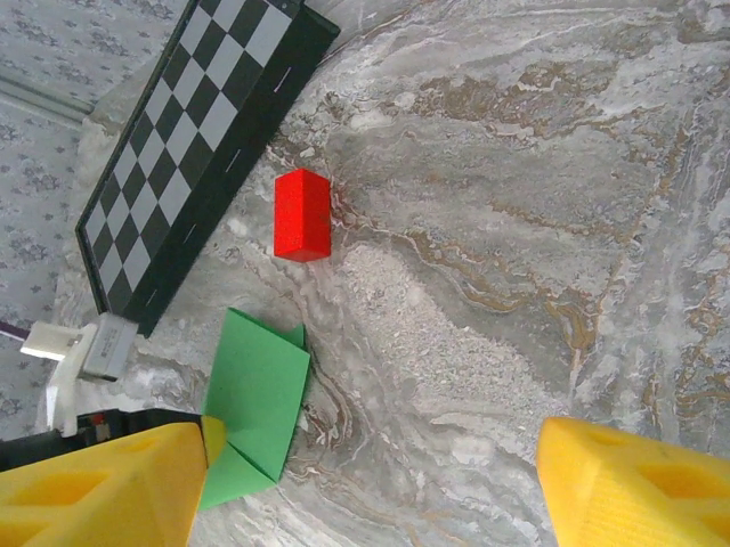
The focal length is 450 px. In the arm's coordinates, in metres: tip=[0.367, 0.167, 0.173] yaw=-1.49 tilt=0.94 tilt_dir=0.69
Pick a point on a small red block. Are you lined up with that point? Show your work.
Small red block: pixel (302, 239)
Spot straight below the gripper: (572, 415)
Offset right in the picture ≈ -0.147 m
Offset up in the picture ≈ 0.114 m
Picture right, in the arm's axes = (cos(yaw), sin(yaw)) = (cos(-1.49), sin(-1.49)) = (0.081, -0.997)
Picture up, in the arm's axes = (-sin(yaw), cos(yaw)) = (0.997, 0.081)
Move = offset right × picture right + offset up × picture up = -0.147 × (0.081, -0.997) + 0.114 × (0.997, 0.081) = (0.102, 0.156) m
Goal = tip + move = (0.367, 0.167) + (0.102, 0.156) = (0.469, 0.323) m
Distance to move = √(0.102² + 0.156²) = 0.186 m
Lined up (within 0.02 m)? 0.186 ≥ 0.02, so no
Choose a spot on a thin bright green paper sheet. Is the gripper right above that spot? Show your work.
Thin bright green paper sheet: pixel (262, 364)
Spot straight below the gripper: (572, 415)
Offset right in the picture ≈ -0.209 m
Offset up in the picture ≈ 0.036 m
Picture right, in the arm's axes = (cos(yaw), sin(yaw)) = (cos(-1.49), sin(-1.49)) = (0.081, -0.997)
Picture up, in the arm's axes = (-sin(yaw), cos(yaw)) = (0.997, 0.081)
Move = offset right × picture right + offset up × picture up = -0.209 × (0.081, -0.997) + 0.036 × (0.997, 0.081) = (0.019, 0.211) m
Goal = tip + move = (0.367, 0.167) + (0.019, 0.211) = (0.386, 0.378) m
Distance to move = √(0.019² + 0.211²) = 0.212 m
Lined up (within 0.02 m)? 0.212 ≥ 0.02, so no
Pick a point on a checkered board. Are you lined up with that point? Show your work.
Checkered board: pixel (240, 57)
Spot straight below the gripper: (572, 415)
Offset right in the picture ≈ -0.207 m
Offset up in the picture ≈ 0.285 m
Picture right, in the arm's axes = (cos(yaw), sin(yaw)) = (cos(-1.49), sin(-1.49)) = (0.081, -0.997)
Picture up, in the arm's axes = (-sin(yaw), cos(yaw)) = (0.997, 0.081)
Move = offset right × picture right + offset up × picture up = -0.207 × (0.081, -0.997) + 0.285 × (0.997, 0.081) = (0.267, 0.229) m
Goal = tip + move = (0.367, 0.167) + (0.267, 0.229) = (0.634, 0.396) m
Distance to move = √(0.267² + 0.229²) = 0.352 m
Lined up (within 0.02 m)? 0.352 ≥ 0.02, so no
